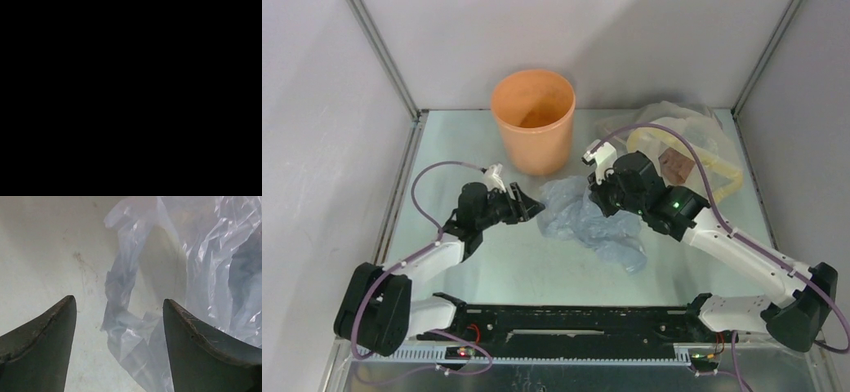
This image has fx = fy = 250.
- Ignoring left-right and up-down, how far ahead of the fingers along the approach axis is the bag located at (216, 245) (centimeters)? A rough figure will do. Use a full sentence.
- Ignoring sideways offset, the bag located at (216, 245) is ahead of the fingertips along the gripper's axis by 2 centimeters.
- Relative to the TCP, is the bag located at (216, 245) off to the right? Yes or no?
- Yes
